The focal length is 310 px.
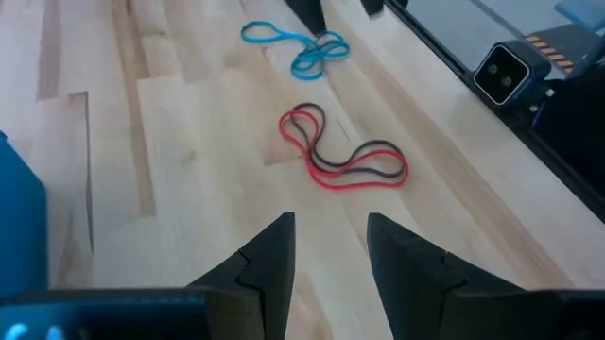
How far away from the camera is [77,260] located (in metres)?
0.203

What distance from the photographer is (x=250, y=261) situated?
69 mm

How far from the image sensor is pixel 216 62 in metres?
0.324

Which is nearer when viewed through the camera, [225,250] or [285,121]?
[225,250]

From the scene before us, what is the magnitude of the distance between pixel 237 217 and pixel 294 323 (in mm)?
83

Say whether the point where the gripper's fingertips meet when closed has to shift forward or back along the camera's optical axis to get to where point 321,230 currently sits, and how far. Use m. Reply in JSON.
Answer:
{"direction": "forward", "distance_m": 0.114}

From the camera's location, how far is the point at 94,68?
309mm

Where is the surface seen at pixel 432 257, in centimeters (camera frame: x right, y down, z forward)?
(3.0, 2.0, 7.1)

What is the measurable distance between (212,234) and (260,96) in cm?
14.5

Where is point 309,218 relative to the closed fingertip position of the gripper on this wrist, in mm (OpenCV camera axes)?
(-7, 15, 119)

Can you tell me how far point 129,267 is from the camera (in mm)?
202

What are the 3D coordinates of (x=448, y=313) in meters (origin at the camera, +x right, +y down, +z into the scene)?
(0.027, 0.027, 0.058)

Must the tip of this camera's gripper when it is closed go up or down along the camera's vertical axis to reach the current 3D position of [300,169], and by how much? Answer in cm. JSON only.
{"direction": "up", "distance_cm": 2.2}

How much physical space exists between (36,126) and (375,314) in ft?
1.039

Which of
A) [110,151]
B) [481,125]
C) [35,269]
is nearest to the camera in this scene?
[35,269]

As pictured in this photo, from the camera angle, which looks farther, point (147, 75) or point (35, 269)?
point (147, 75)

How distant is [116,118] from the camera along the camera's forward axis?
0.273m

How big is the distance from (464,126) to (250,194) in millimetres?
211

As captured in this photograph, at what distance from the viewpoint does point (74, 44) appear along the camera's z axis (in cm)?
32.9

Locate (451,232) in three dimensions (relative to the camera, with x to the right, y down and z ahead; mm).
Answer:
(110, 45, 229)

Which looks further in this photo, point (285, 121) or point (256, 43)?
point (256, 43)

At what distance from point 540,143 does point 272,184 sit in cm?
25.0

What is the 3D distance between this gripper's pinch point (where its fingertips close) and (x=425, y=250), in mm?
40

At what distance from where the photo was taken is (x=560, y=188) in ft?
0.840

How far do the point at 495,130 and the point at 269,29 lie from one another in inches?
10.56

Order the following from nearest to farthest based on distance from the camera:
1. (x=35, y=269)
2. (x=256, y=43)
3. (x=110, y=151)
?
(x=35, y=269) < (x=110, y=151) < (x=256, y=43)

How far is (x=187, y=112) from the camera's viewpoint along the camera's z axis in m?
0.282
